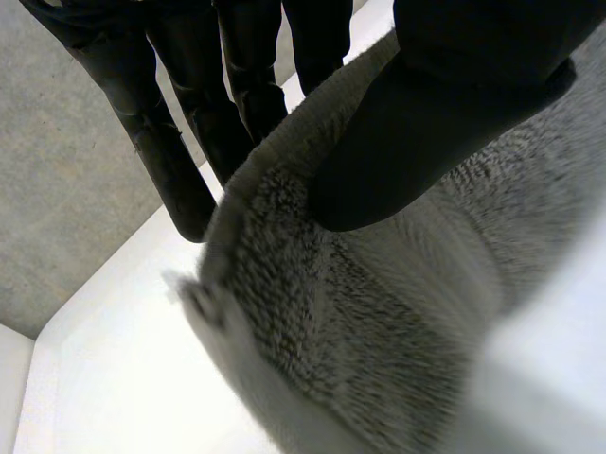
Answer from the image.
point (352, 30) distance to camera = 74 centimeters.
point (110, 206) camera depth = 66 centimeters.
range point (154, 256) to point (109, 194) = 20 centimeters.
